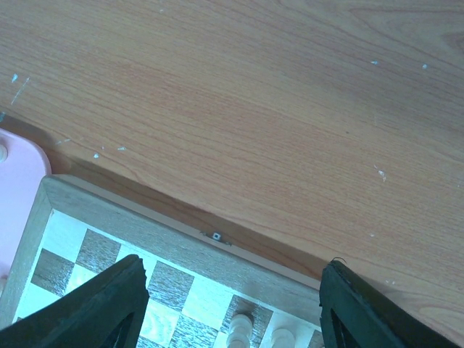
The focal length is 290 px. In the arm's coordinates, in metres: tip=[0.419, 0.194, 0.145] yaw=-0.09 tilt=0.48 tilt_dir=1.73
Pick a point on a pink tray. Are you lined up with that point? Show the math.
Pink tray: at (26, 164)
Where the gripper would land: (257, 218)
Error right in the image ≈ -0.204 m
Error up in the image ≈ 0.041 m
Image right, in the arm's axes = (cos(yaw), sin(yaw)) = (cos(-0.09), sin(-0.09)) = (0.996, -0.090)
Image up, in the arm's axes = (-sin(yaw), cos(yaw)) = (0.090, 0.996)
Move = error right * image right + error up * image up = -0.204 * (0.996, -0.090) + 0.041 * (0.090, 0.996) = (-0.199, 0.059) m
Goal = tip + move = (0.419, 0.194) + (-0.199, 0.059) = (0.220, 0.253) m
Length of the move = sqrt((-0.199)^2 + 0.059^2) = 0.208 m
Lined up (within 0.02 m)? 0.208 >= 0.02, so no
